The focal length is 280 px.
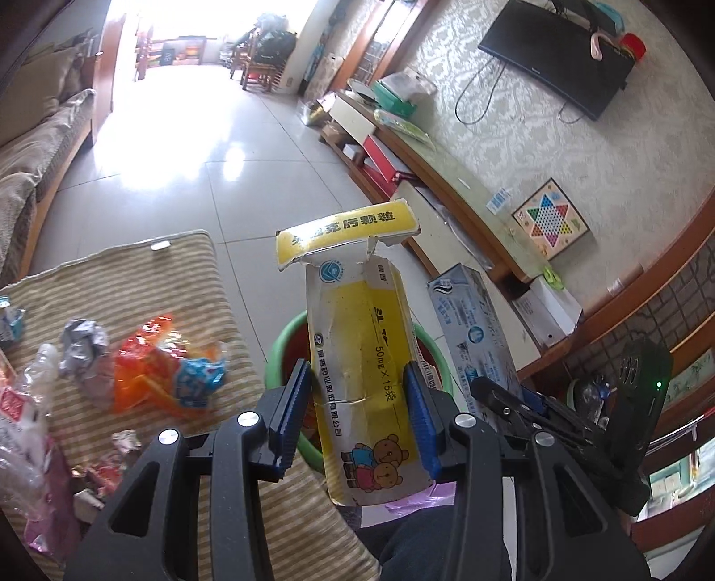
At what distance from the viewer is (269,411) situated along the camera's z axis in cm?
8.2

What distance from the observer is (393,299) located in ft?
0.397

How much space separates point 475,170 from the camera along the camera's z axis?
127.5cm

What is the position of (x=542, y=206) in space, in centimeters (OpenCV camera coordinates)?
(85.8, -44.2, 101.8)

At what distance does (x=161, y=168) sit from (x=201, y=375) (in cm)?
133.3

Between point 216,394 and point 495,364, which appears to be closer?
point 495,364

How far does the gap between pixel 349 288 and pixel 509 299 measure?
102.1 cm

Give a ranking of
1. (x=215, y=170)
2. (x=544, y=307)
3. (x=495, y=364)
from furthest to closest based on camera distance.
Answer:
(x=215, y=170), (x=544, y=307), (x=495, y=364)

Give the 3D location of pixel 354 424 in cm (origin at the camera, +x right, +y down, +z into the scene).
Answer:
(-0.1, 4.9, 10.1)

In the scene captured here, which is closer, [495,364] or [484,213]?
[495,364]

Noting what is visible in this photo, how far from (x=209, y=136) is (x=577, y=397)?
7.547ft

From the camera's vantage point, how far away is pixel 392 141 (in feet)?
3.857

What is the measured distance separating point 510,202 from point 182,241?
1.378 m

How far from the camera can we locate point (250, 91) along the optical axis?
193.8 cm

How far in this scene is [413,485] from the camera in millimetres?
92

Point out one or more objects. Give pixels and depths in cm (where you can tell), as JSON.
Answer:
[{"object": "green-rimmed red bin", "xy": [290, 335], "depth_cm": 31.5}, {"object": "orange wrapper", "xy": [148, 376], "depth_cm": 16.5}, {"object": "sofa", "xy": [31, 170]}, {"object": "yellow medicine box", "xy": [362, 357], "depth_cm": 10.8}]

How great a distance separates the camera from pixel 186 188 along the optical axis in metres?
0.947

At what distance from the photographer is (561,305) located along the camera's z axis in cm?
81.7
